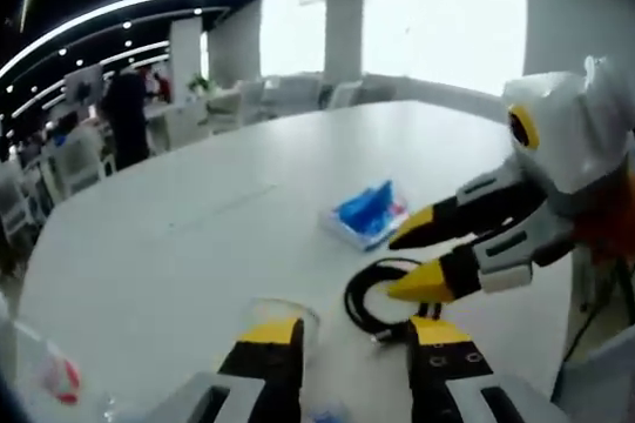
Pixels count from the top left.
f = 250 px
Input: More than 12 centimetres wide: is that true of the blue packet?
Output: no
